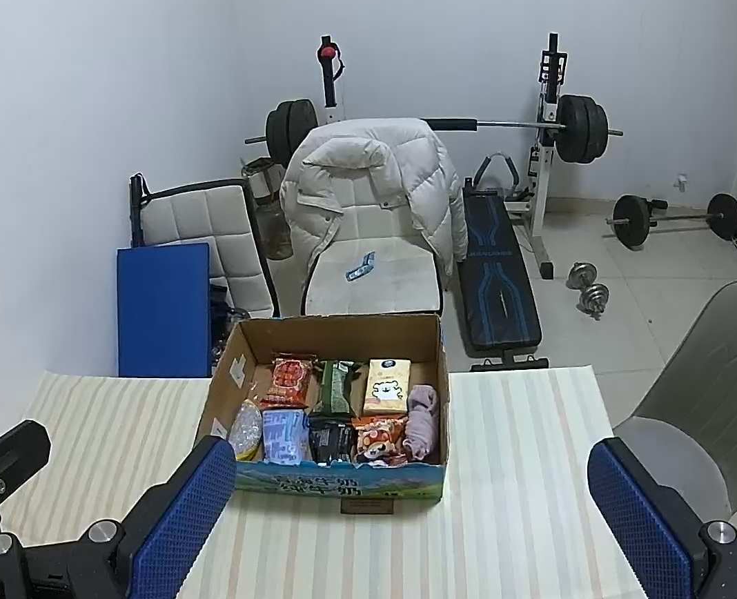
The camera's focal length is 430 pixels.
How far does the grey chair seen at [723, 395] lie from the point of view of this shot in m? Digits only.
0.64
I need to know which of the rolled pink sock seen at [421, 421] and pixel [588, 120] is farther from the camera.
pixel [588, 120]
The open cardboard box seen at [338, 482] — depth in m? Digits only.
0.48
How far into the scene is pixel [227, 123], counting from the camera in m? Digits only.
1.68
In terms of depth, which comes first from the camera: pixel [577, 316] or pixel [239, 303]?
pixel [239, 303]
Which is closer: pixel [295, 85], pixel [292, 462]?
pixel [292, 462]
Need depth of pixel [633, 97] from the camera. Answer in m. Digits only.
1.65
